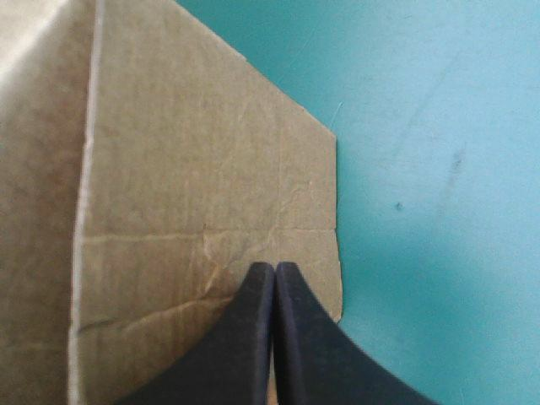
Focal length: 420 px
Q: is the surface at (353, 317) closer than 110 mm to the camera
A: No
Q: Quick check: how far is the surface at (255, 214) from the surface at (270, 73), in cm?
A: Somewhere around 15.2 cm.
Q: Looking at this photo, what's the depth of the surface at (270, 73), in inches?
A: The camera is 10.6 in from the surface at (270, 73).
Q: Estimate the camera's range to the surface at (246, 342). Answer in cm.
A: I'd estimate 7.8 cm.
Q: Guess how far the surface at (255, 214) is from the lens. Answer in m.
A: 0.142 m from the camera.
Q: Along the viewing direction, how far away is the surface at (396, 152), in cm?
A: 23.8 cm, roughly.
